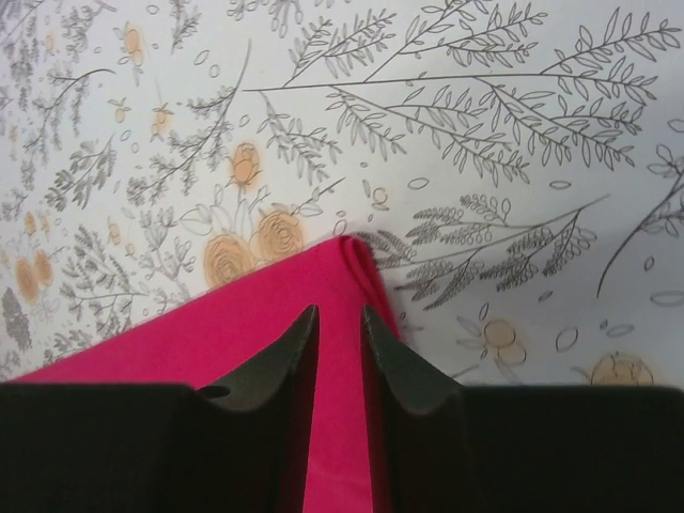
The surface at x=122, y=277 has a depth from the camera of 10.9 inches.
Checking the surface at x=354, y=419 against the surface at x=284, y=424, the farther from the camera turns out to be the surface at x=354, y=419.
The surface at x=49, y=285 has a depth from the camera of 13.4 inches.
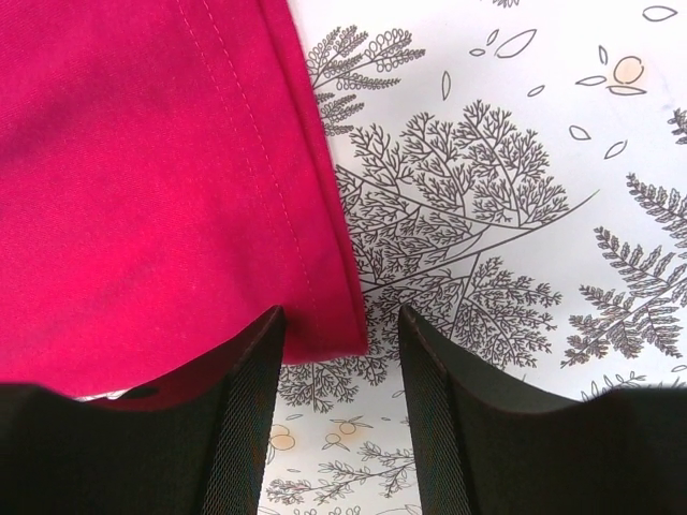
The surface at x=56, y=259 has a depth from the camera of 6.0 inches.
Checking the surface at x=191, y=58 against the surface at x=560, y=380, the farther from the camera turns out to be the surface at x=560, y=380.
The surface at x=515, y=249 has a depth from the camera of 5.4 inches.
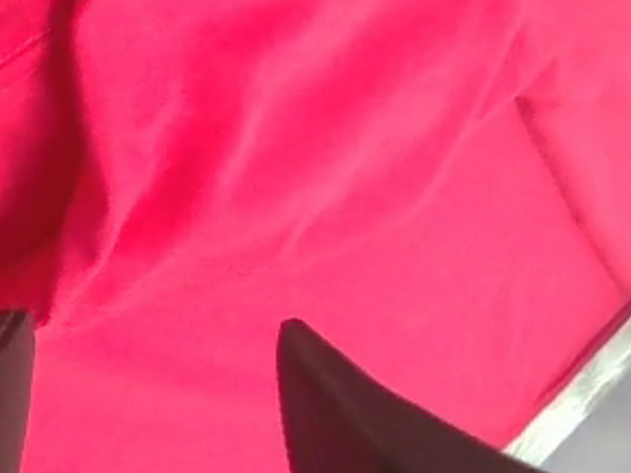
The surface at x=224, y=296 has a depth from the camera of 10.1 inches.
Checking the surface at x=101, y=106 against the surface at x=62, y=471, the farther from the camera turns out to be the surface at x=62, y=471.
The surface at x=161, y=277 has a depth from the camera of 7.7 inches.
